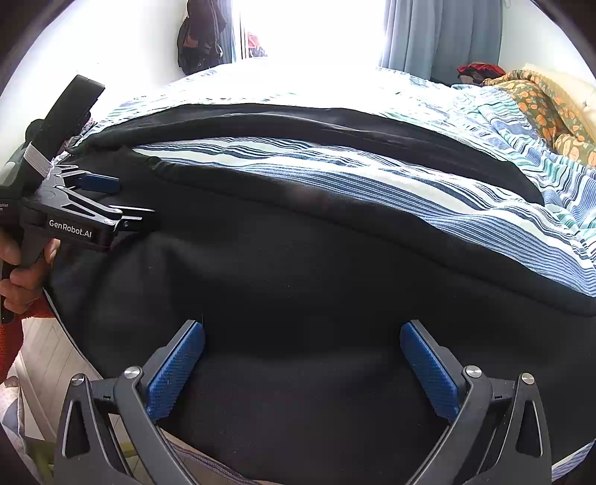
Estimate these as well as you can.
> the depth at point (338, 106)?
13.6 inches
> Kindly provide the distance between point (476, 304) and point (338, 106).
15.1 inches
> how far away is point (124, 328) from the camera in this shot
4.1 inches
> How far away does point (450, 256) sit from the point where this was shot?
4.7 inches
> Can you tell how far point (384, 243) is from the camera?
5.1 inches
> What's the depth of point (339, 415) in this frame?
3.3 inches
